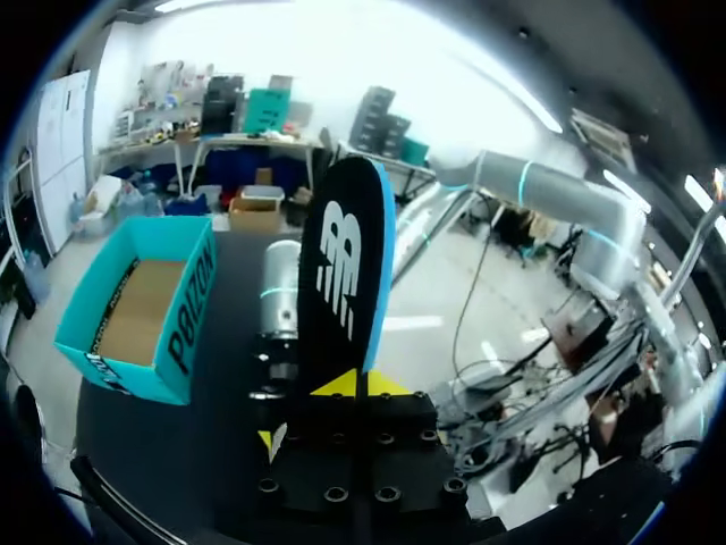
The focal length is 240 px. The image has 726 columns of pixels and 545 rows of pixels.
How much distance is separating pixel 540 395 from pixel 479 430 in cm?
105.5

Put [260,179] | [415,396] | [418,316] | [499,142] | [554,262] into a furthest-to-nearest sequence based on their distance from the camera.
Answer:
[554,262]
[499,142]
[260,179]
[418,316]
[415,396]

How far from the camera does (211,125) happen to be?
1585 millimetres

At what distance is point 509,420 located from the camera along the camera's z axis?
0.791 meters

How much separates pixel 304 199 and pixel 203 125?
4.364ft

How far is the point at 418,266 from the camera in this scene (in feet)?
7.731

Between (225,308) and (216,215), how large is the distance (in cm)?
200.8

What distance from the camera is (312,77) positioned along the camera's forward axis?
1.916 meters

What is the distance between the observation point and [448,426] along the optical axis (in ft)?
3.170

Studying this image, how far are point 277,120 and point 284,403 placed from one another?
254.7cm

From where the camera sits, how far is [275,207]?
206.8 cm

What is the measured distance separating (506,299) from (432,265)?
1.037m

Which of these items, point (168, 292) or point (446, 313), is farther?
point (446, 313)

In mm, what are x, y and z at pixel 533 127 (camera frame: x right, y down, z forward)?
(2980, -2653, 2781)

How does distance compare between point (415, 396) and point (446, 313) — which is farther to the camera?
point (446, 313)

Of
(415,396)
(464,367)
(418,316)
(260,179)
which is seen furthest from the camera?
(260,179)

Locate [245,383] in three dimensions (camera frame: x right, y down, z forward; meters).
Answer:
(-0.231, 0.203, 0.394)

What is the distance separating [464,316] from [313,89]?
2.862 meters

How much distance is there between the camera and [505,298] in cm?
249.0

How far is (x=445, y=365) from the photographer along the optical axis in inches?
60.14

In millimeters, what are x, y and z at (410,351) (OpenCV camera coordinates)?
(308, 487, 1538)

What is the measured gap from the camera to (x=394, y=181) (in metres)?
3.124
